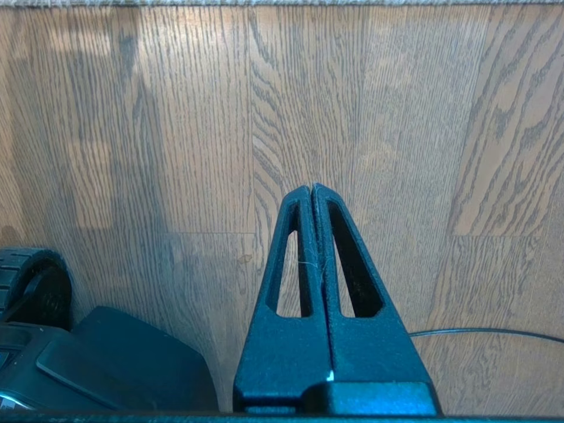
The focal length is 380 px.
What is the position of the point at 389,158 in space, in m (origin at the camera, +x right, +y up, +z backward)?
(0.129, 0.063, -0.456)

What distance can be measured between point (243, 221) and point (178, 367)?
211 millimetres

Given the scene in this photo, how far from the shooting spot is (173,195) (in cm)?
48.8

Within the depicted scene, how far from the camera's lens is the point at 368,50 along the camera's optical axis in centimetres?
40.9

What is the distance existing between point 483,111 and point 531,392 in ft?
1.55

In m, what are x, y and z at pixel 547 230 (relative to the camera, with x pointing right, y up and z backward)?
(0.344, -0.024, -0.490)

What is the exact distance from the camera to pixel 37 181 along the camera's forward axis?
0.49 metres

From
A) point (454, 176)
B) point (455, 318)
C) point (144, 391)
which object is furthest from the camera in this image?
point (455, 318)

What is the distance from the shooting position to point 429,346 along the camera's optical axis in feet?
1.86

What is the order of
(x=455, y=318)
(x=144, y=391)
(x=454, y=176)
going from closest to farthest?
(x=144, y=391), (x=454, y=176), (x=455, y=318)

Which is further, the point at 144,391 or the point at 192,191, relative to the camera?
the point at 192,191

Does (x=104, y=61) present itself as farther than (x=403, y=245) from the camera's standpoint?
No

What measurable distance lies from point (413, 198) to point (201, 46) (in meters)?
0.31

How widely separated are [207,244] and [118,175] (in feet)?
0.47

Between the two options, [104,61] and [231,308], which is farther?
[231,308]

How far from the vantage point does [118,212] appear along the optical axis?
501 mm

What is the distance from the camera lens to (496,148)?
1.469 ft

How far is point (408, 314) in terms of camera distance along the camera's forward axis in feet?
1.79

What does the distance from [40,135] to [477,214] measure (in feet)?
1.81

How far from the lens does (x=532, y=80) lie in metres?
0.42

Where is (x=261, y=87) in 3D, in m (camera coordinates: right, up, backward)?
(-0.024, 0.140, -0.430)

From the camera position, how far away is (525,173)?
0.46 meters

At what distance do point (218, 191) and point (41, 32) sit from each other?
259 mm
